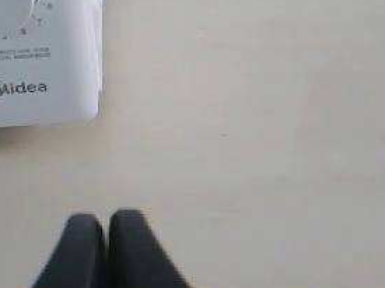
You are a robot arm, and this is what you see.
Operator: Give the depth of point (257, 110) relative to the camera.
A. 245.6cm B. 135.5cm C. 74.8cm D. 41.3cm
Robot: D
Operator: Looking at this photo, what's the depth of point (339, 186)?
A. 69.3cm B. 36.6cm
Robot: B
Operator: Point (340, 63) is how far from the camera?
A. 7.6cm B. 44.6cm C. 24.7cm D. 13.7cm
Robot: B
Operator: Camera distance of point (51, 222)?
A. 34.9cm B. 65.6cm C. 18.6cm D. 123.2cm
Robot: A
Operator: does the camera sit more than 10cm from point (227, 279)
A. No B. Yes
Robot: B
Operator: How far does the camera sit from point (133, 55)?
A. 27.6cm B. 76.7cm C. 46.0cm D. 127.9cm
Robot: C
Operator: Say the depth of point (369, 31).
A. 11.8cm B. 47.2cm C. 94.6cm D. 23.6cm
Robot: B
